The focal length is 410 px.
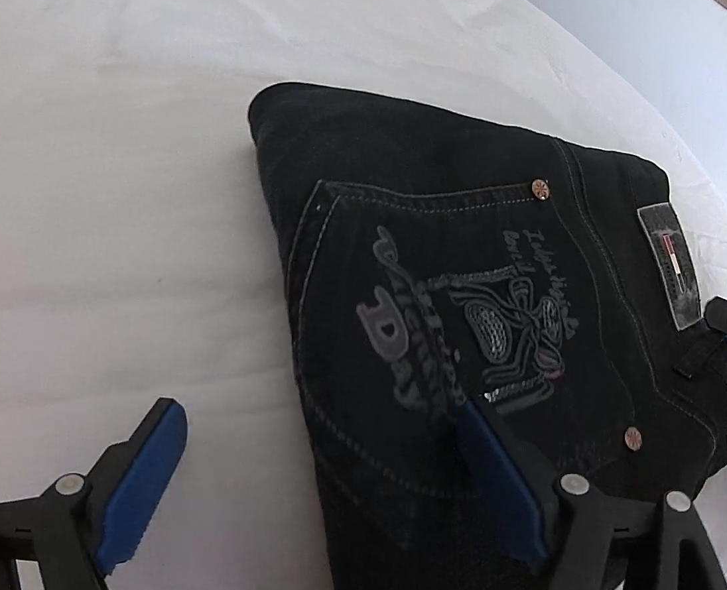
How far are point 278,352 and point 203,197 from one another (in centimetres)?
8.4

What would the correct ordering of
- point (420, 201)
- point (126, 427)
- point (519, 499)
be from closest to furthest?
1. point (519, 499)
2. point (126, 427)
3. point (420, 201)

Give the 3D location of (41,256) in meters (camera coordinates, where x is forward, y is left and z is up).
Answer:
(0.136, 0.139, 0.016)

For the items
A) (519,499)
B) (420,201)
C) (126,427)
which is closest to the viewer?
(519,499)

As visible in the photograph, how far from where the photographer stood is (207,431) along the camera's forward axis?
0.408 ft

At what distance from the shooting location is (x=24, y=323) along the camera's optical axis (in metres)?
0.12

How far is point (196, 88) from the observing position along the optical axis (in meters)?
0.22

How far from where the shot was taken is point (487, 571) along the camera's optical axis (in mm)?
99

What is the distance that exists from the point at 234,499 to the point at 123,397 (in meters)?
0.05

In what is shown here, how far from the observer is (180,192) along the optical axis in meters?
0.17

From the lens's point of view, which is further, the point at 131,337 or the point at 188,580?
the point at 131,337

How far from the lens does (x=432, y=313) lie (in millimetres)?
136

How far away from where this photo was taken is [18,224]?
0.460ft

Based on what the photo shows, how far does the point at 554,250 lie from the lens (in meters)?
0.17

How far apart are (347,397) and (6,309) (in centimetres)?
14.3

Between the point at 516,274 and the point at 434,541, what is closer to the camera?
the point at 434,541

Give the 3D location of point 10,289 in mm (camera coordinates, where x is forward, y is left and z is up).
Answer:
(125, 148, 1)

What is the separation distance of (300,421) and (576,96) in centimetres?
43.0

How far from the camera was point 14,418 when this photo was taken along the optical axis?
0.336 feet

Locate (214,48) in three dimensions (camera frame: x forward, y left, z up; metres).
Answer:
(0.251, 0.107, 0.185)

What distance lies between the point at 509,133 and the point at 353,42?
0.18 metres

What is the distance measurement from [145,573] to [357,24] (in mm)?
420
